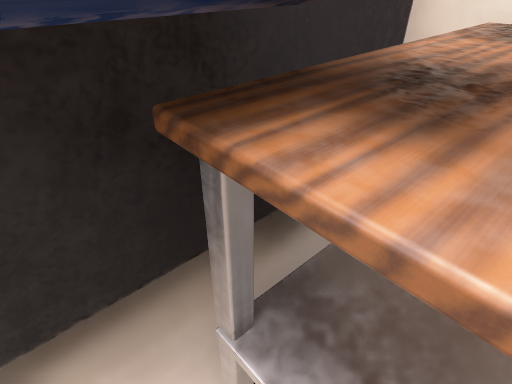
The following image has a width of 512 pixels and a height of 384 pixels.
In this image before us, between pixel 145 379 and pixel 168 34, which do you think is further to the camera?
pixel 145 379

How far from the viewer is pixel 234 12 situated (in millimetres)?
711

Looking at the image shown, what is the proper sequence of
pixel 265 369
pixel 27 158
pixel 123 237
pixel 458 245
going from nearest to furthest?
pixel 458 245, pixel 27 158, pixel 265 369, pixel 123 237

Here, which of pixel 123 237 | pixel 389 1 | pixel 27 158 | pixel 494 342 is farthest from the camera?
pixel 389 1

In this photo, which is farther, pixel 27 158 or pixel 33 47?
pixel 27 158

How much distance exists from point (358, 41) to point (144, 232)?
2.890 ft

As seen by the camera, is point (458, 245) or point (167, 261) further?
point (167, 261)

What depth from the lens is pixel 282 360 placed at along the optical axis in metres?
0.622

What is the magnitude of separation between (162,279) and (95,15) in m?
1.154

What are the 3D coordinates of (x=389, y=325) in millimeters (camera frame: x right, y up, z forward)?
(280, -280, 684)

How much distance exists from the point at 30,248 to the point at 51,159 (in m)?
0.186

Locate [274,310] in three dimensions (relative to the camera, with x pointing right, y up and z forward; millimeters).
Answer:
(40, -259, 713)

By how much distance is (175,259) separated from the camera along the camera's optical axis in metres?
0.916

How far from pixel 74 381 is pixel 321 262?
80.0cm

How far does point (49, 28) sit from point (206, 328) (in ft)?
3.069

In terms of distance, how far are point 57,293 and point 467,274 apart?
0.783 m

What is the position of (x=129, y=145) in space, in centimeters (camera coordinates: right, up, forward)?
(-26.3, 9.7, 67.9)

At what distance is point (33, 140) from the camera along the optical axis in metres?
0.558

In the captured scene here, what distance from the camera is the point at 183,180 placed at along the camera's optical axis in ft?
2.673

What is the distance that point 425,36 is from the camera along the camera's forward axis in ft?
5.645

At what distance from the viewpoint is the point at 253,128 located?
1.186 feet

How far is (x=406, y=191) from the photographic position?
0.260 meters

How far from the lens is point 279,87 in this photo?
19.18 inches
